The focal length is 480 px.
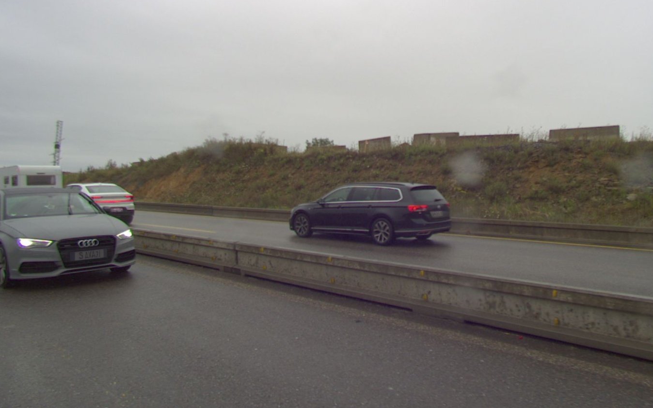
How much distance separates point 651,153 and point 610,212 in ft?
14.2

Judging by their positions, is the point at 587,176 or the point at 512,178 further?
the point at 512,178

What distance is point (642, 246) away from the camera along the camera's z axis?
10.1 meters

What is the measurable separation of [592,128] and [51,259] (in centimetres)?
2293

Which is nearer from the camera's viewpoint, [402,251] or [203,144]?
[402,251]

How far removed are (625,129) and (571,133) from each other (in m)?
3.59

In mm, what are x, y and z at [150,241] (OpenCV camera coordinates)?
(-3574, 720, 10363)

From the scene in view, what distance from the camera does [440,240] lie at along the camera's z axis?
32.8ft

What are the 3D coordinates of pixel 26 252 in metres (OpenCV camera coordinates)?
(-4.48, 0.69, 7.79)

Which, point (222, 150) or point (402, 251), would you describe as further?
point (222, 150)

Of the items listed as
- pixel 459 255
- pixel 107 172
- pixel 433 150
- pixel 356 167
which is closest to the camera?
pixel 459 255

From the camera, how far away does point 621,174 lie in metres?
17.5

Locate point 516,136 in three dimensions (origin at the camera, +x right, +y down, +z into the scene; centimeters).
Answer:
(901, -311, 2217)

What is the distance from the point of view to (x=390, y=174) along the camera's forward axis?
80.0 feet

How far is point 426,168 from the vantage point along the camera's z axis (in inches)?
910

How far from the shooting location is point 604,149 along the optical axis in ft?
62.2

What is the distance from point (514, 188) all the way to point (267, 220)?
10080 mm

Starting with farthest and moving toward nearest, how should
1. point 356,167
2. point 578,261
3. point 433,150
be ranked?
point 356,167 > point 433,150 > point 578,261

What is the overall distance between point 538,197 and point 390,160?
9.10m

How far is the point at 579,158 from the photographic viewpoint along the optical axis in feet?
61.7

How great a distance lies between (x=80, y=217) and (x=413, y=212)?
6.32 meters

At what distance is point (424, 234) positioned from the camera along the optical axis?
10.4m

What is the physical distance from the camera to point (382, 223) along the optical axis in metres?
11.1
